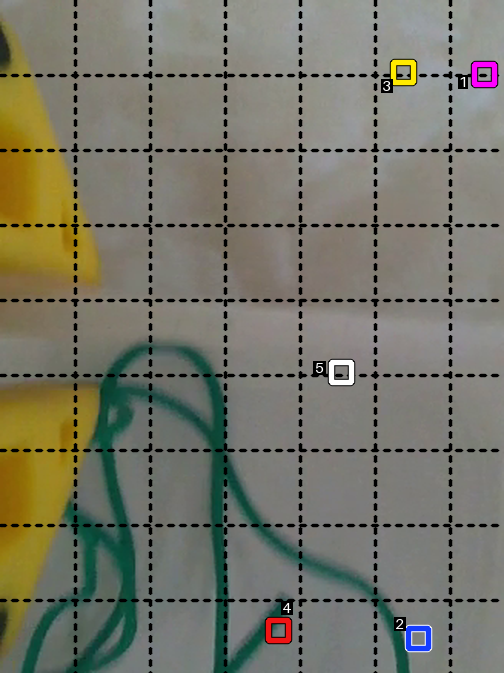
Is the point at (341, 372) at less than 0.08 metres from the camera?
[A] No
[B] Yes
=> A
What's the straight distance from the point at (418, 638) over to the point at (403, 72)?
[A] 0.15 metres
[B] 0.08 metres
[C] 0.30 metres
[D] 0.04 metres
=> A
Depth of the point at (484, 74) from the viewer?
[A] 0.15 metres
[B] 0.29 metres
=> A
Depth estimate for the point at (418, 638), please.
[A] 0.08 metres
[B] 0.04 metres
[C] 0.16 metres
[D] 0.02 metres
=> C
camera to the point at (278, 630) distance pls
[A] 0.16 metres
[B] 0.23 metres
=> A
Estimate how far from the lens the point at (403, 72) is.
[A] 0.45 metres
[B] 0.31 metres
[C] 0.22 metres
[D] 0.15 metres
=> D
